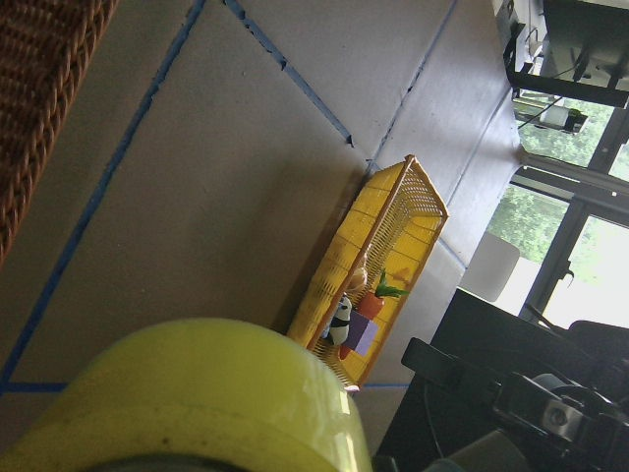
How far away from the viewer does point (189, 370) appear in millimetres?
115

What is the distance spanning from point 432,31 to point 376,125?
184 mm

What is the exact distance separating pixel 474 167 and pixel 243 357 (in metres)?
1.115

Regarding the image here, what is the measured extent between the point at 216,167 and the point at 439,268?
870mm

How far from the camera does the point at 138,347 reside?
125mm

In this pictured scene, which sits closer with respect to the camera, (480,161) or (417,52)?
(417,52)

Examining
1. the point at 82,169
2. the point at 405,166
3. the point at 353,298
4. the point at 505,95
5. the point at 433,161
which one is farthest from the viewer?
the point at 505,95

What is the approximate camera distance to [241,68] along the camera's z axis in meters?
0.468

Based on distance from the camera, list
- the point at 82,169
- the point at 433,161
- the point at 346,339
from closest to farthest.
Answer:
the point at 82,169 < the point at 346,339 < the point at 433,161

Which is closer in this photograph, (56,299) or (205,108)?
(56,299)

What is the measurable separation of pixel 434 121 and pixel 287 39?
44.4cm

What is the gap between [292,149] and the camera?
1.901 feet

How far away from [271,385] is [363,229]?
58.6 cm

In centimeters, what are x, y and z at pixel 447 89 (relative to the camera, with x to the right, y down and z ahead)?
(24.8, -27.9, 85.6)

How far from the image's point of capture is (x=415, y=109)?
786mm

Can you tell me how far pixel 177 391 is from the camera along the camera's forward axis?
0.354ft

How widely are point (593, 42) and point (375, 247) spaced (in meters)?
0.740

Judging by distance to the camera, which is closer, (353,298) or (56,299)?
(56,299)

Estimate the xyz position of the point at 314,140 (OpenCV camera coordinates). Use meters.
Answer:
(0.000, -0.131, 0.609)

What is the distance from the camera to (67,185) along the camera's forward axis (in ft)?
1.236

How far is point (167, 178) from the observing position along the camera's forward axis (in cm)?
45.0

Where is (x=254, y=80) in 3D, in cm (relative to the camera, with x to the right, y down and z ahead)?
(-6.5, -16.9, 48.8)

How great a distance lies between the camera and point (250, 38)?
18.22 inches
